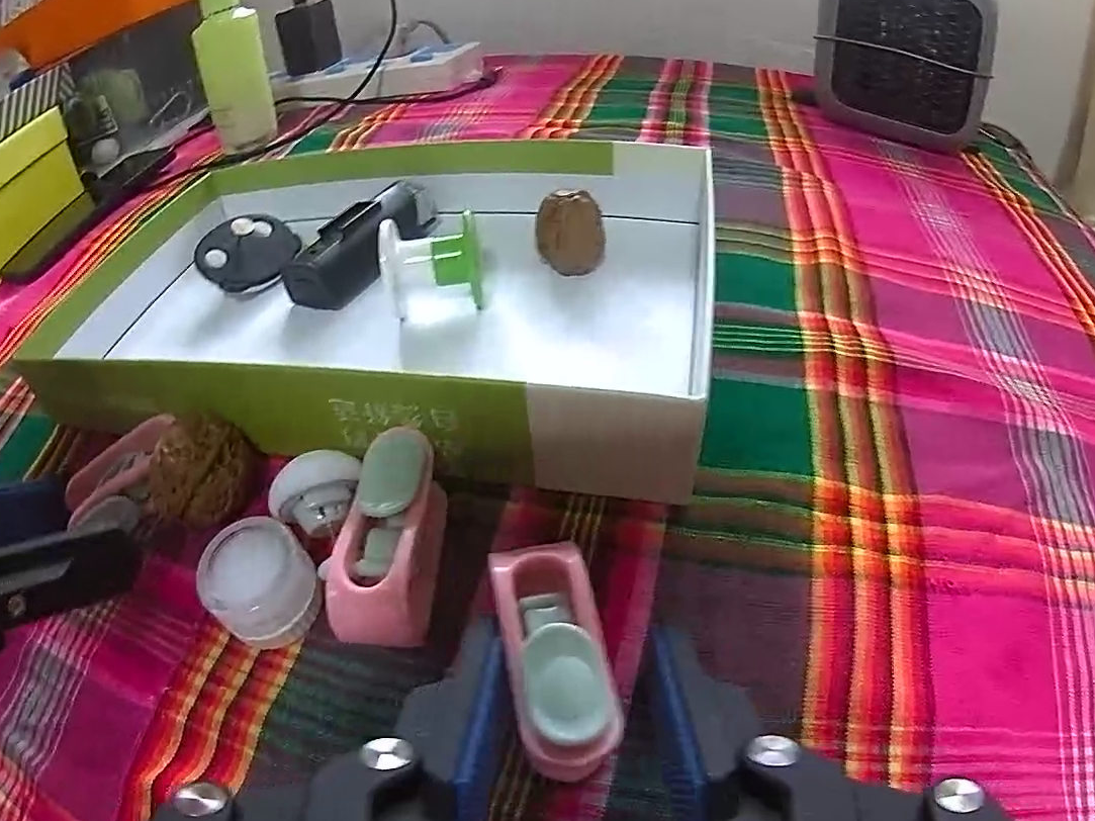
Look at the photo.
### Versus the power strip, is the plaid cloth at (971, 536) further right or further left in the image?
right

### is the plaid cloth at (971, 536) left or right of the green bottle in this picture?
right

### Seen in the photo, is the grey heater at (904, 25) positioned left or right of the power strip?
right

